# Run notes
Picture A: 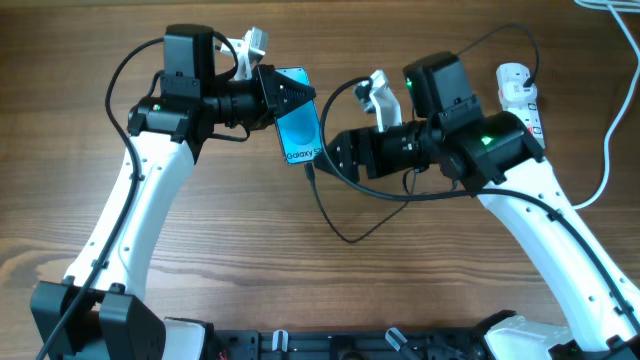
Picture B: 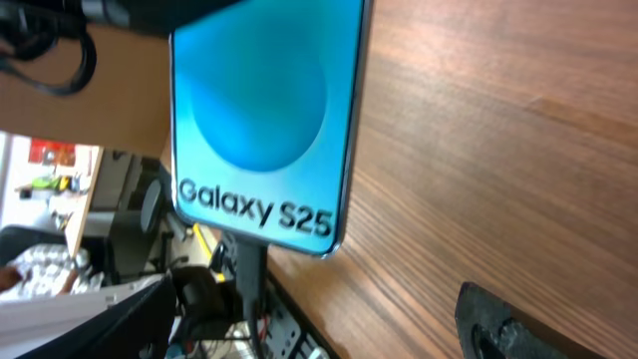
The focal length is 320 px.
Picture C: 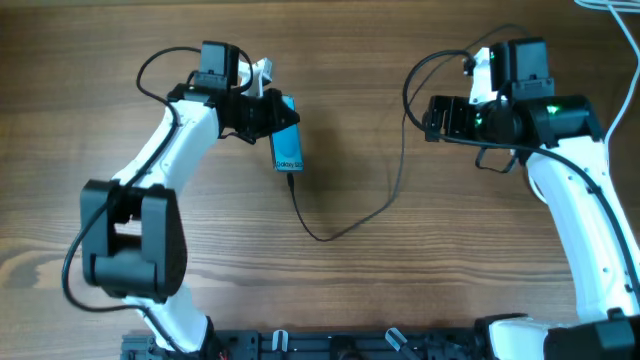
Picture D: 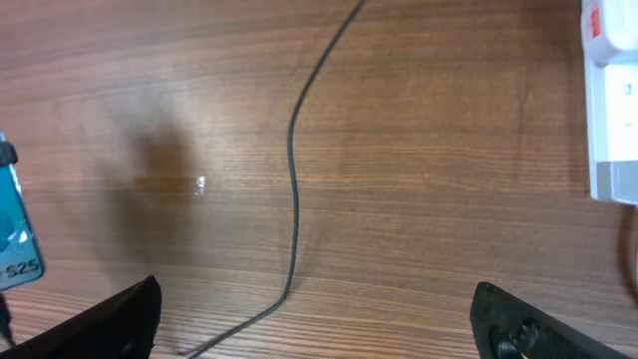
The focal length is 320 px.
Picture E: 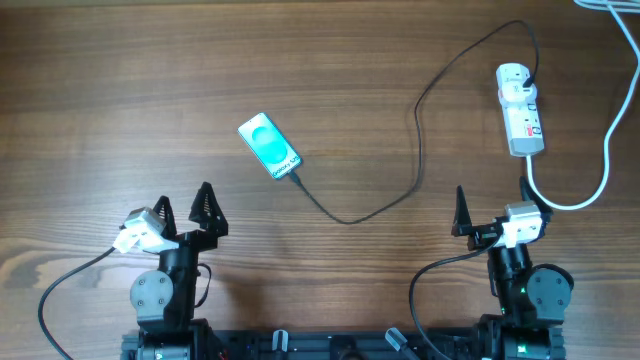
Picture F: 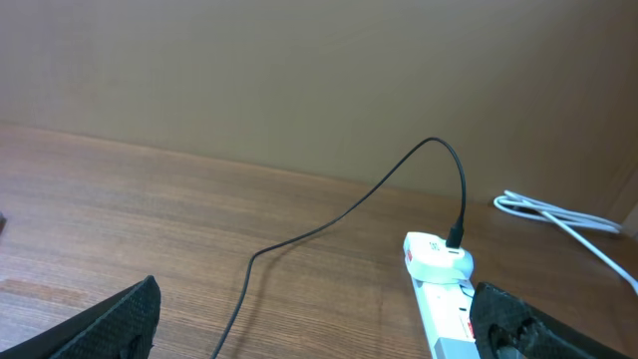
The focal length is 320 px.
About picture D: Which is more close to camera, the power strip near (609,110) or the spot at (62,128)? the power strip near (609,110)
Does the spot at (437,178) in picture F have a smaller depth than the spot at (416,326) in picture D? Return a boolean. false
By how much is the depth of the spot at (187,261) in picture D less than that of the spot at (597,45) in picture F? 0.165 m
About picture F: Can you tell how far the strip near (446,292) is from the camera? 0.338 m
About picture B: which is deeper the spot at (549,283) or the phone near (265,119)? the spot at (549,283)
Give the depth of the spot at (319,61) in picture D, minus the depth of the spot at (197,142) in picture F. -0.344 m
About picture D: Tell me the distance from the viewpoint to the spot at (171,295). 0.333 m
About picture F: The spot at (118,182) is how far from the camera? 0.511 m
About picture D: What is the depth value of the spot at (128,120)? 0.346 m
